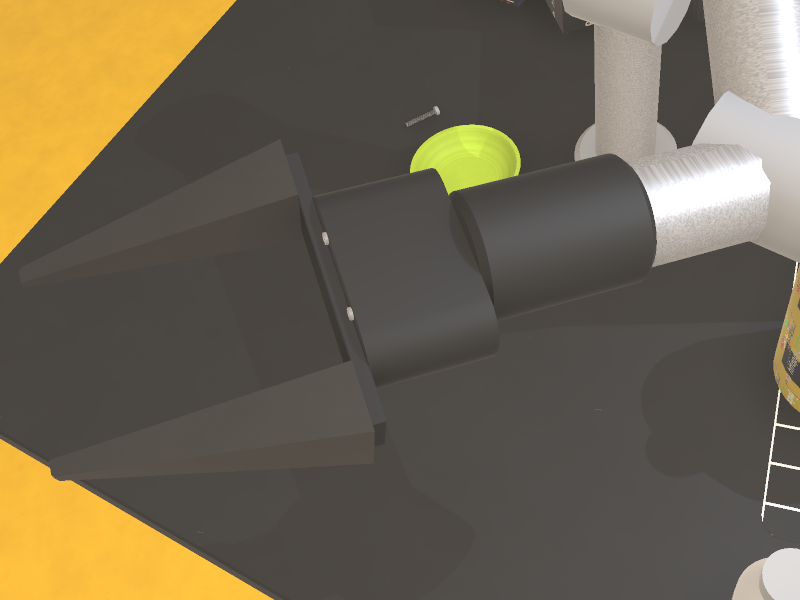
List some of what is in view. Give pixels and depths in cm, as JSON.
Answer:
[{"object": "bowl", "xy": [468, 156], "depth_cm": 81.9}]

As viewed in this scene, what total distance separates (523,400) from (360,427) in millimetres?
365

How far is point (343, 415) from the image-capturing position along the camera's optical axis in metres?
0.34

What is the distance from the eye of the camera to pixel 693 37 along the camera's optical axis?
2.809 ft

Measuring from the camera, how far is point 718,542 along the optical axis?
2.016ft

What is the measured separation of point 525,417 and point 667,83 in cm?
33.1

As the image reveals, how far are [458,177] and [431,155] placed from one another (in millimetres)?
30

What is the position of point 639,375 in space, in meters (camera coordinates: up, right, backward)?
(-0.052, 0.166, -0.687)

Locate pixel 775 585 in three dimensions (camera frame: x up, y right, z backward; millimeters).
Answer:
(-137, 180, -476)

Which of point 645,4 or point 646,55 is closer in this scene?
point 645,4

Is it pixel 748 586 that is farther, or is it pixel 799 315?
pixel 799 315

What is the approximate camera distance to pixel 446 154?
821mm

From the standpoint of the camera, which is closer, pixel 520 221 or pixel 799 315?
pixel 520 221

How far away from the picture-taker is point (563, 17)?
0.87m

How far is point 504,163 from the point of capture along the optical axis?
0.80m

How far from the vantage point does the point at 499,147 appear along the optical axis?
2.652 feet

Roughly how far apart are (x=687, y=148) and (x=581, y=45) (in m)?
0.50

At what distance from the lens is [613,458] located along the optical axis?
65.7cm
